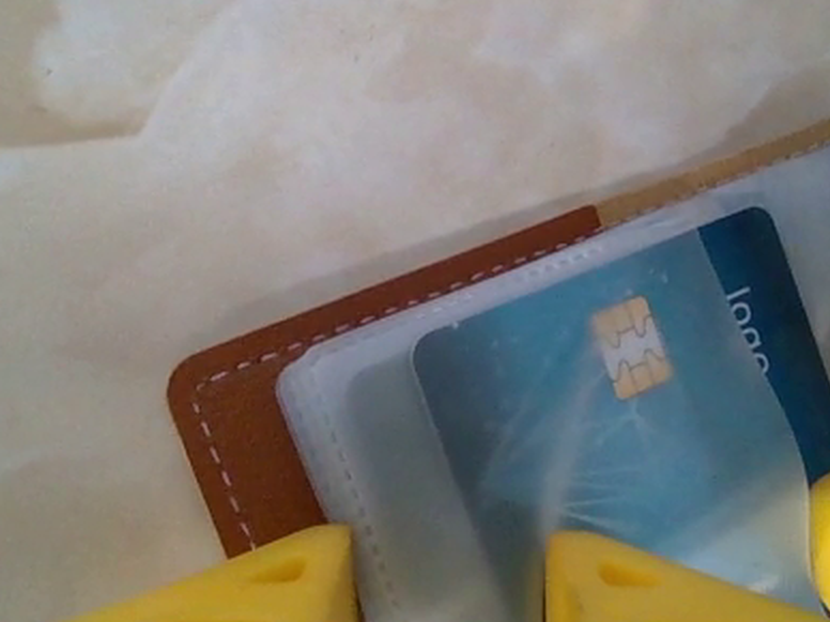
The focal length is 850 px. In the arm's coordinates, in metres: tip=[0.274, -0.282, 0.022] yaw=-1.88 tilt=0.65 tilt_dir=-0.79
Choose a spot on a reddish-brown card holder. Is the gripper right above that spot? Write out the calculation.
Reddish-brown card holder: pixel (257, 411)
Going straight down, the gripper lands at: (453, 574)
Offset right in the image ≈ -0.020 m
Offset up in the image ≈ 0.018 m
Image right, in the arm's axes = (cos(yaw), sin(yaw)) = (cos(-1.88), sin(-1.88)) = (-0.304, -0.953)
Image up, in the arm's axes = (-sin(yaw), cos(yaw)) = (0.953, -0.304)
Move = offset right · image right + offset up · image up = -0.020 · (-0.304, -0.953) + 0.018 · (0.953, -0.304) = (0.023, 0.014) m
Target = tip + move = (0.274, -0.282) + (0.023, 0.014) = (0.297, -0.268) m
Distance to move = √(0.023² + 0.014²) = 0.027 m
Lined up (within 0.02 m)? 0.027 ≥ 0.02, so no
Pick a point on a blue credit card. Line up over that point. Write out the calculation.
Blue credit card: pixel (632, 390)
Going straight down, the gripper lands at: (453, 574)
Offset right in the image ≈ 0.022 m
Offset up in the image ≈ 0.021 m
Image right, in the arm's axes = (cos(yaw), sin(yaw)) = (cos(-1.88), sin(-1.88)) = (-0.304, -0.953)
Image up, in the arm's axes = (-sin(yaw), cos(yaw)) = (0.953, -0.304)
Move = offset right · image right + offset up · image up = 0.022 · (-0.304, -0.953) + 0.021 · (0.953, -0.304) = (0.013, -0.027) m
Target = tip + move = (0.274, -0.282) + (0.013, -0.027) = (0.287, -0.309) m
Distance to move = √(0.013² + (-0.027)²) = 0.030 m
Lined up to begin with (within 0.02 m)? 0.030 ≥ 0.02, so no
